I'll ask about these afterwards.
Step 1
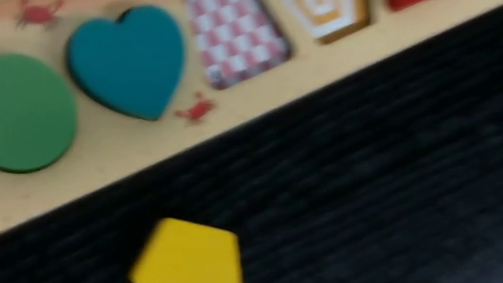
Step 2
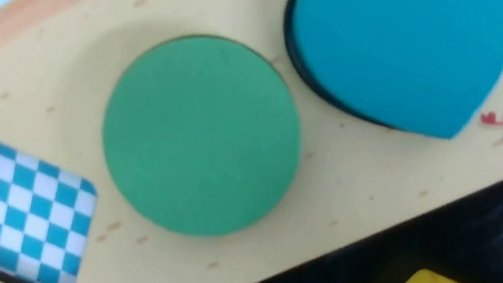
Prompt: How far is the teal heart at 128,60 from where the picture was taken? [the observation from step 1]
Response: 18.5 centimetres, roughly.

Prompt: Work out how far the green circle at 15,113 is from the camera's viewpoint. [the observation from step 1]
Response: 17.3 centimetres, roughly.

